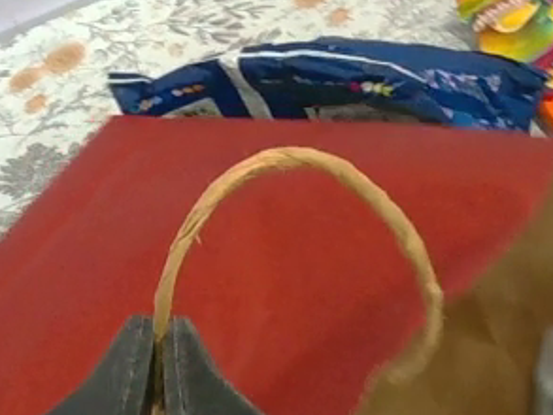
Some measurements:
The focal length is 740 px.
From where the picture was taken, the surface at (184,21) is about 63.5 centimeters away.
The camera depth at the surface at (6,87) is 63.5 centimeters.
The range from the camera to the surface at (59,157) is 56.6 centimeters.
How much farther the surface at (85,68) is than the surface at (523,121) from the camera: 14.5 centimeters.
The depth of the surface at (278,36) is 59.7 centimeters.
The camera sees the surface at (114,42) at a depth of 63.8 centimeters.
